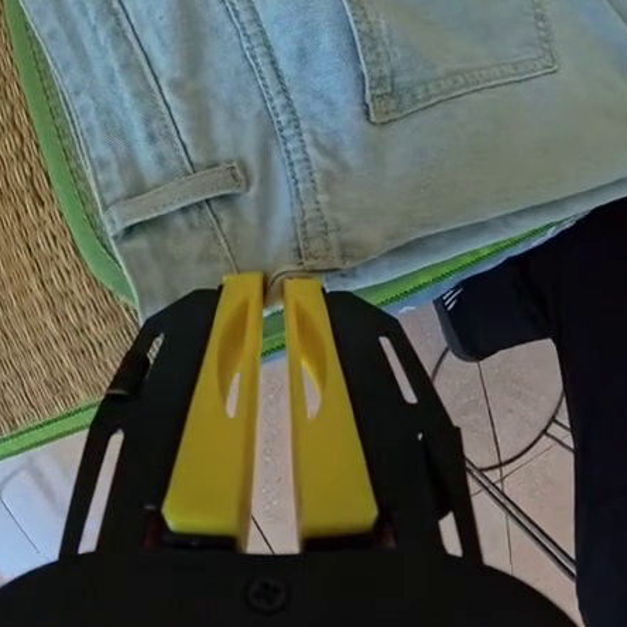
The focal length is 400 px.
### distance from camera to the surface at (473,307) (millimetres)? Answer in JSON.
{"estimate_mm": 548}

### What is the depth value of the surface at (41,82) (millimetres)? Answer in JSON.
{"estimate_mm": 171}

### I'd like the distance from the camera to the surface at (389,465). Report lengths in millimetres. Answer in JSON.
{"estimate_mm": 74}

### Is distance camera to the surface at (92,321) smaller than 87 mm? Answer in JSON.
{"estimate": false}

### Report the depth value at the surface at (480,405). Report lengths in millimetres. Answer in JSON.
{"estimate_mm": 895}

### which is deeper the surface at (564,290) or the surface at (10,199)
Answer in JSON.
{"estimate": "surface at (564,290)"}

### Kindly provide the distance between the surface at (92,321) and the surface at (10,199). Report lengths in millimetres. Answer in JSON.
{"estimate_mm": 88}

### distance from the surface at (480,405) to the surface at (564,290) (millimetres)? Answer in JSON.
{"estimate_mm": 625}

